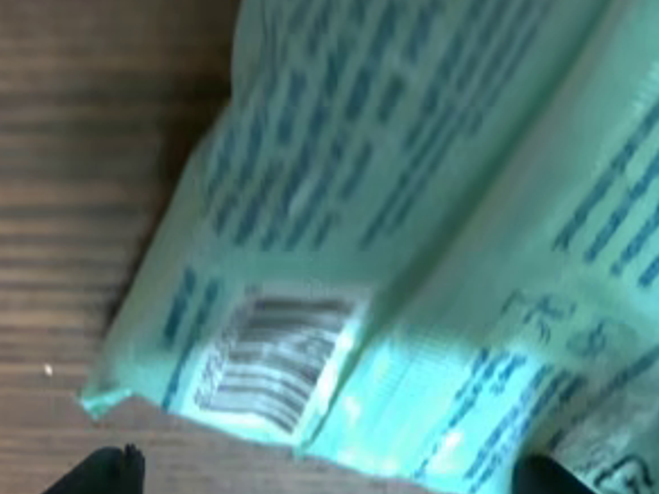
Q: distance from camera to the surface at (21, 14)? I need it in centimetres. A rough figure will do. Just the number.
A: 8
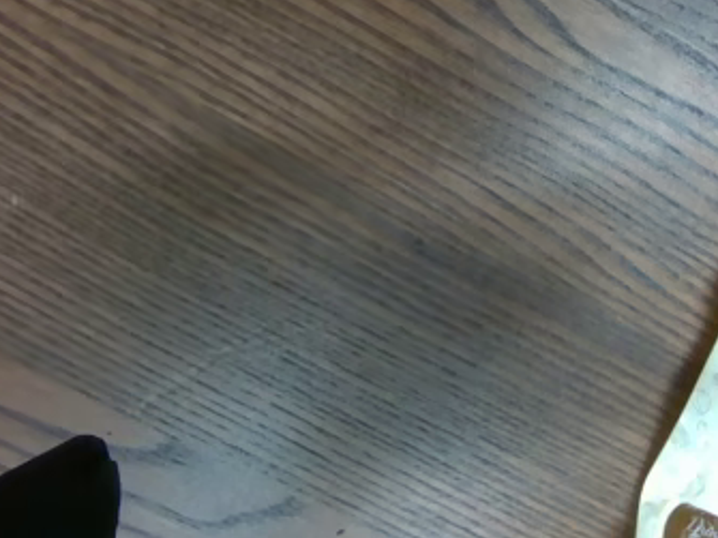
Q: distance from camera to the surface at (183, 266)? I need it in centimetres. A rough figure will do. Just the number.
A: 20
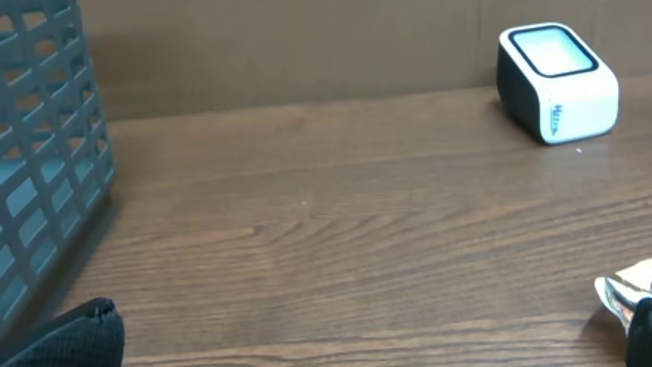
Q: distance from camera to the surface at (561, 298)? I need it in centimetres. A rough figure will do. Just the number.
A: 31
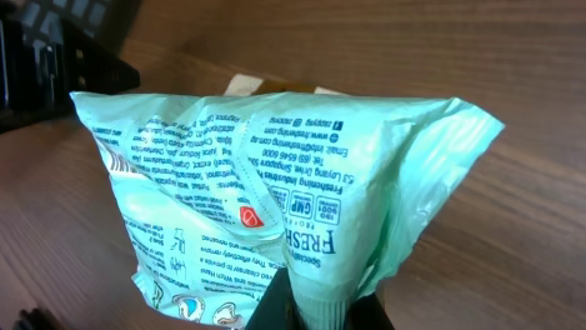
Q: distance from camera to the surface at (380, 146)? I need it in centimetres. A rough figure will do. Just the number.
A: 7
